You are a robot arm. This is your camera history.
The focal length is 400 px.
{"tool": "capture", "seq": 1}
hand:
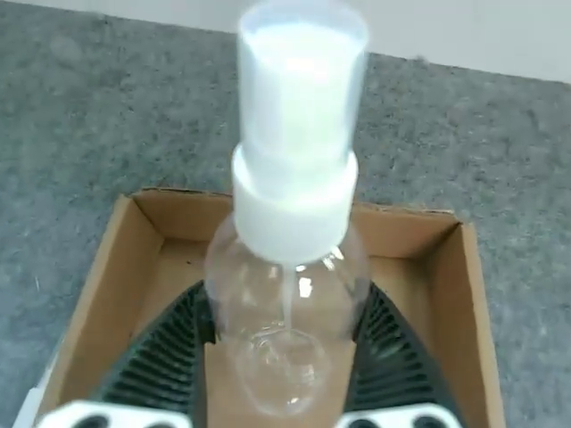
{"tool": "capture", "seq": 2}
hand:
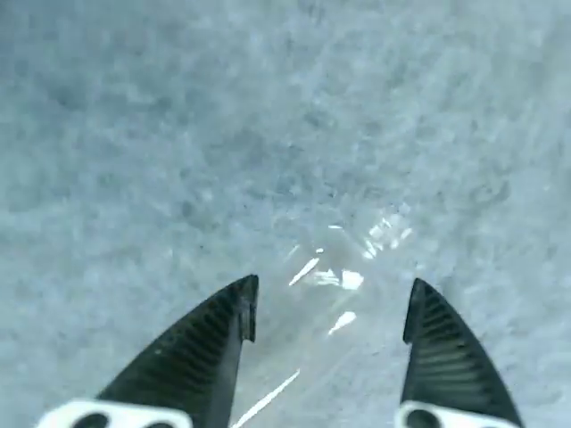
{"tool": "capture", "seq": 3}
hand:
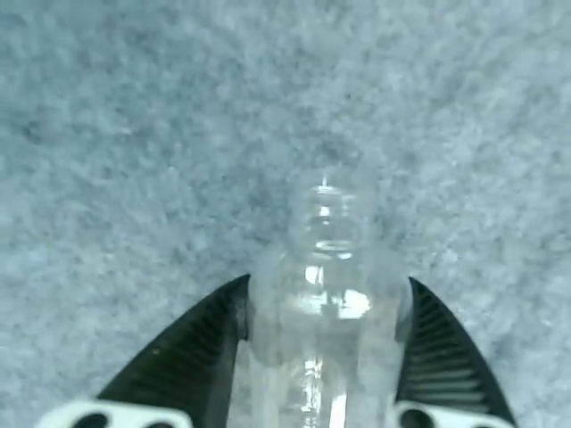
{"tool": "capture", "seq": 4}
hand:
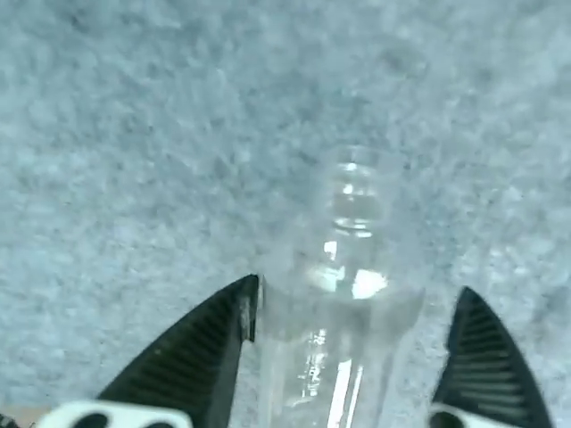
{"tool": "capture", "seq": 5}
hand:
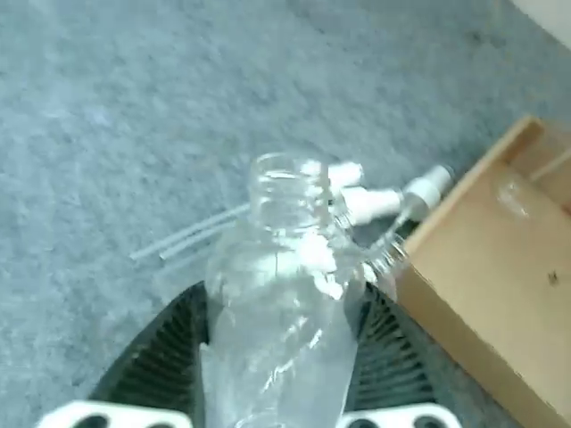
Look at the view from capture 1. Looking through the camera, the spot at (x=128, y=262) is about 17.8 cm away.
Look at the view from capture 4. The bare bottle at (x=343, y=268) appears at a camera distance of 11.6 cm.
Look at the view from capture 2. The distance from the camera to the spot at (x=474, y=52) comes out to 14.2 cm.
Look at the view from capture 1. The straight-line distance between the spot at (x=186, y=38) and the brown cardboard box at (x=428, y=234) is 22.4 cm.
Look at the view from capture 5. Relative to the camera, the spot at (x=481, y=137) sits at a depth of 30.4 cm.
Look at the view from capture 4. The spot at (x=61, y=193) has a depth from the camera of 12.7 cm.
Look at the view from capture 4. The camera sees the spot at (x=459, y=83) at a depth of 9.8 cm.
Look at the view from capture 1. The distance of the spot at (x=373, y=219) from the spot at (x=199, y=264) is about 8.9 cm.
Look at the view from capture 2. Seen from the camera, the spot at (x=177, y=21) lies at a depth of 12.7 cm.
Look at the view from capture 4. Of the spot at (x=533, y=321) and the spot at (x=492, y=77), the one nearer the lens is the spot at (x=492, y=77).
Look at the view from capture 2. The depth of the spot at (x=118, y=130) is 13.3 cm.
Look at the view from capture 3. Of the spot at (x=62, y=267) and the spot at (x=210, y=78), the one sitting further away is the spot at (x=62, y=267).
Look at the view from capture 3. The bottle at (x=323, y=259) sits 11.3 cm from the camera.
